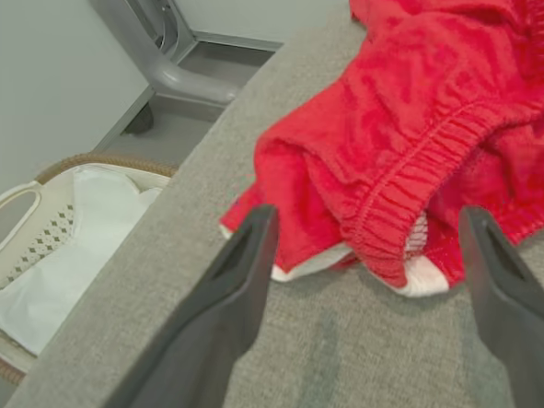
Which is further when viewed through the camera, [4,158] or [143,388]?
[4,158]

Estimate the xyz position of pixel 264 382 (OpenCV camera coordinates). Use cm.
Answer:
(-0.2, 5.8, 14.9)

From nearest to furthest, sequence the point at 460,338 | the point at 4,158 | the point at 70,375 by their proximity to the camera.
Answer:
the point at 460,338 < the point at 70,375 < the point at 4,158

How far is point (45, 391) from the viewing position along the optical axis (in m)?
0.187

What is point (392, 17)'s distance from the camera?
0.573 ft

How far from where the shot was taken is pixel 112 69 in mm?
682

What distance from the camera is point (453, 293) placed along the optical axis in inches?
5.55

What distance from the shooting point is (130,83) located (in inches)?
28.08

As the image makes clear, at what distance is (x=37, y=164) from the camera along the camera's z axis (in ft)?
2.076

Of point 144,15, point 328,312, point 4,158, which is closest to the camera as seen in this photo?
point 328,312

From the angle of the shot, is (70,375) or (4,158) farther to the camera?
(4,158)

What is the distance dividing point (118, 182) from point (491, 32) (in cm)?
50.0

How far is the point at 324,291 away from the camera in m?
0.159

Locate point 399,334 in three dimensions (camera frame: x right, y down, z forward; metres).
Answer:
(0.041, 0.042, 0.140)

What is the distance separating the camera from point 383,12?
7.08 inches

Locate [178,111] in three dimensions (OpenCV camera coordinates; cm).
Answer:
(-15.3, -15.6, 78.9)

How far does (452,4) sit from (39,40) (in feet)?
1.857

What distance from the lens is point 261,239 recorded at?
94 millimetres

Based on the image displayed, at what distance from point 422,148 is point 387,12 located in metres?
0.077

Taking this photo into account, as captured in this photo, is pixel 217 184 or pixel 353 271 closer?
pixel 353 271

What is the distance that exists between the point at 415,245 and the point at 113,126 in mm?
649

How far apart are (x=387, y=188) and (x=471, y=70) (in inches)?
2.26

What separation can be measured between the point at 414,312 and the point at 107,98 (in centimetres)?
64.3
